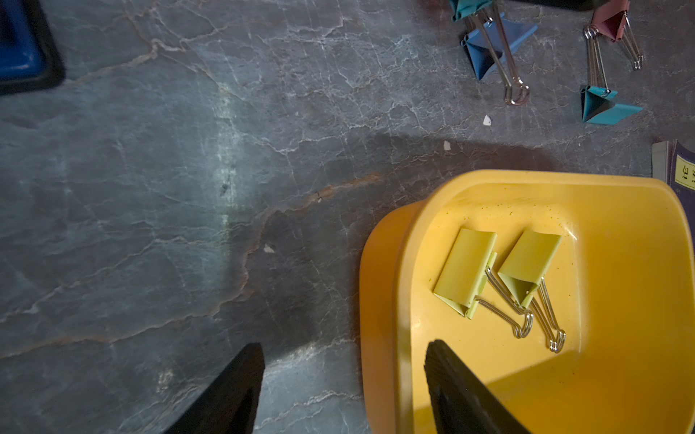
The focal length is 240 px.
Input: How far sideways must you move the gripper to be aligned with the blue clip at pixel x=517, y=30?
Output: 137 mm to the right, roughly.
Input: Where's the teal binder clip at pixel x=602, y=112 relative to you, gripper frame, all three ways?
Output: To get to the teal binder clip at pixel x=602, y=112: 250 mm to the right, 65 mm up and 190 mm forward.
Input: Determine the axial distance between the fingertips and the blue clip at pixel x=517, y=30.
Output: 171 mm more.
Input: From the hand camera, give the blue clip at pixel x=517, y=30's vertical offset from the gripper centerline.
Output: About 123 mm up.
